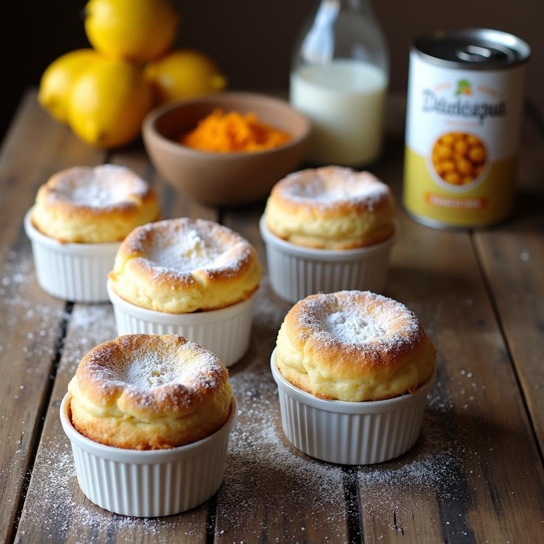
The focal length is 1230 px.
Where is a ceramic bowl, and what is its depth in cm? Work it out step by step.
Location: (224, 167)
Edges: (145, 147), (304, 149)
Span in the image = sqrt((304 - 145)^2 + (149 - 147)^2) = 159 px
True span ≈ 10.5 cm
Distance = focal length * true span / span in the image = 1230 * 10.5 / 159 = 81.2 cm
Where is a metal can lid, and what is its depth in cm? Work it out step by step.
Location: (472, 49)
Edges: (413, 45), (529, 51)
Span in the image = sqrt((529 - 413)^2 + (51 - 45)^2) = 116 px
True span ≈ 7.5 cm
Distance = focal length * true span / span in the image = 1230 * 7.5 / 116 = 79.5 cm
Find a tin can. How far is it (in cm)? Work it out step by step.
Location: (464, 126)
Edges: (452, 226), (474, 28)
Span in the image = sqrt((474 - 452)^2 + (226 - 28)^2) = 199 px
True span ≈ 12.7 cm
Distance = focal length * true span / span in the image = 1230 * 12.7 / 199 = 78.5 cm
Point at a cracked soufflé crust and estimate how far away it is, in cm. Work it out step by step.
Location: (150, 392)
Edges: (71, 396), (231, 389)
Span in the image = sqrt((231 - 71)^2 + (396 - 389)^2) = 160 px
True span ≈ 7.5 cm
Distance = focal length * true span / span in the image = 1230 * 7.5 / 160 = 57.7 cm
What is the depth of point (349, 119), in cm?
86.2
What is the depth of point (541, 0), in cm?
110.6
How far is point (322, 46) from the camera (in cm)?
87.3
